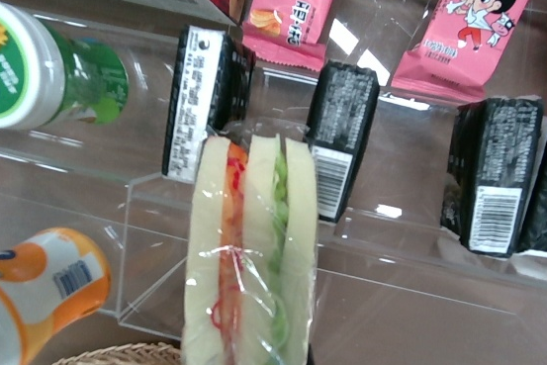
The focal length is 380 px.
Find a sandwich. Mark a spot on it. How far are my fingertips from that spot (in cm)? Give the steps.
Where the fingertips would meet: pixel (253, 360), depth: about 15.5 cm
Sandwich: pixel (249, 278), depth: about 13.8 cm
Forward = object depth - fingertip depth = 13.8 - 15.5 = -1.7 cm
Right of the fingertips: about 0.0 cm
Down from the fingertips: about -3.5 cm
Distance = sqrt(forward^2 + right^2 + down^2) = sqrt((-1.7)^2 + 0.0^2 + (-3.5)^2) = 3.9 cm
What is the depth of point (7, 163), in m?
0.354
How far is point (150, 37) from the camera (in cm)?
30.5
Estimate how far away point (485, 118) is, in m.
0.170
